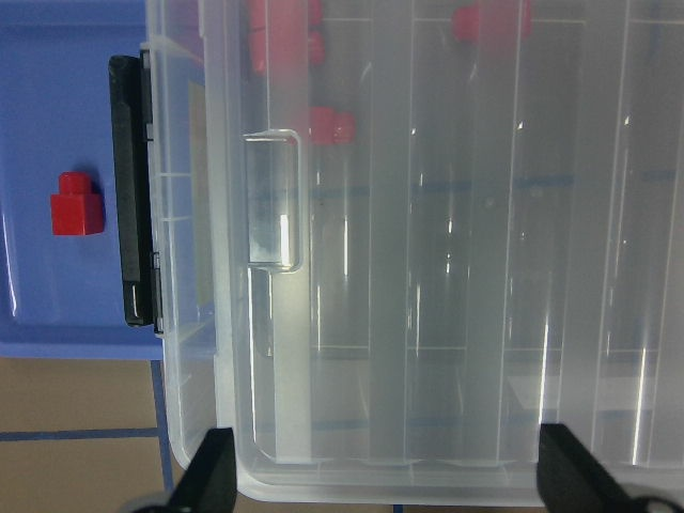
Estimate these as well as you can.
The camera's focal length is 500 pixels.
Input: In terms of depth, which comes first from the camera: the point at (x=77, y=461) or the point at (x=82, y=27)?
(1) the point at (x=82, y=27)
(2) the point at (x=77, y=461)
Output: (1) the point at (x=82, y=27)
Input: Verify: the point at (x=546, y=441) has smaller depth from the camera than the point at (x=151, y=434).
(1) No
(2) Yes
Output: (2) Yes
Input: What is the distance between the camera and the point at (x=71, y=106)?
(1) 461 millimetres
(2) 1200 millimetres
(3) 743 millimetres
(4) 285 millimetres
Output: (1) 461 millimetres
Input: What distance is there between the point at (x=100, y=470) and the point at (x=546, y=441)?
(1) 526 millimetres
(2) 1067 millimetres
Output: (1) 526 millimetres
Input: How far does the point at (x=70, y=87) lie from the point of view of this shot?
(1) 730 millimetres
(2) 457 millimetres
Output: (2) 457 millimetres
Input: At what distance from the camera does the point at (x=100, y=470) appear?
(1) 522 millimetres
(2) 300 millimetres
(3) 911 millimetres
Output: (1) 522 millimetres
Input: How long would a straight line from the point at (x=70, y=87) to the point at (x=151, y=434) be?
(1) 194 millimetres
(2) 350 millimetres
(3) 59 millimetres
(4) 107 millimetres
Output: (2) 350 millimetres
